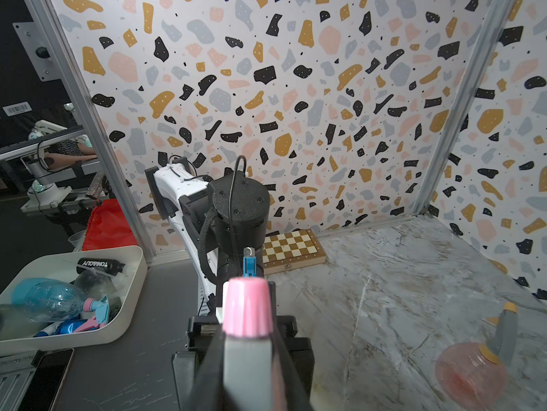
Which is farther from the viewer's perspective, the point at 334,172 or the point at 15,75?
the point at 334,172

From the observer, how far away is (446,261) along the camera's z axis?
2.444 feet

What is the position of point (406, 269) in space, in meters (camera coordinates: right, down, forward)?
(0.381, 0.172, 0.721)

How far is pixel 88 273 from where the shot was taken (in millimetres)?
577

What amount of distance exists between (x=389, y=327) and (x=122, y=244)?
795 mm

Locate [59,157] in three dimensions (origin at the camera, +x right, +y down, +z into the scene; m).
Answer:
(-0.606, -0.126, 0.581)

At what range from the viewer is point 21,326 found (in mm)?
513

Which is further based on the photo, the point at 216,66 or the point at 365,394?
the point at 216,66

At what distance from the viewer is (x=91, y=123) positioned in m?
0.493

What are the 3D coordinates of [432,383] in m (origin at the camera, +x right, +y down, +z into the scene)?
(0.312, 0.330, 0.501)

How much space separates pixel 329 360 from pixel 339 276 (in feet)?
0.735

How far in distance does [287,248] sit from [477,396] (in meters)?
0.469

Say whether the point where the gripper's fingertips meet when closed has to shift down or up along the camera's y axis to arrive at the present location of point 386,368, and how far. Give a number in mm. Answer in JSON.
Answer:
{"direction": "down", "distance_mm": 269}

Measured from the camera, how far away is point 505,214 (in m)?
0.711

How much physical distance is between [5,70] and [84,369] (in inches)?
26.31

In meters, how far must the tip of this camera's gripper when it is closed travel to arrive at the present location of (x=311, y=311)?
0.564

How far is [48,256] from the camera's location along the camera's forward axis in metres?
0.632

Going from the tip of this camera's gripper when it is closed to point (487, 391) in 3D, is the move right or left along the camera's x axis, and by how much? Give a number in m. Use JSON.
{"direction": "right", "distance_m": 0.375}

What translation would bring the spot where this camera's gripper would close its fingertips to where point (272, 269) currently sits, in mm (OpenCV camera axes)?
(3, 129, 599)

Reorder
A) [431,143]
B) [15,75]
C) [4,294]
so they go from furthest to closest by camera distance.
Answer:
[431,143] > [4,294] > [15,75]

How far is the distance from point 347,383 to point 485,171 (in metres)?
0.674

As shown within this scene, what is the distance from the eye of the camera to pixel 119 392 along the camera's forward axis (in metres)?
0.452

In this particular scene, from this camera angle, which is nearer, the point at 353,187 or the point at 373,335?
the point at 373,335

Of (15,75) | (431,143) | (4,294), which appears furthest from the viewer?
(431,143)

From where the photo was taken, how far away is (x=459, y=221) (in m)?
0.839

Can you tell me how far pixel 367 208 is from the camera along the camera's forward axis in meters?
0.914

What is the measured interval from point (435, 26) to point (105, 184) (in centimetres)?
104.8
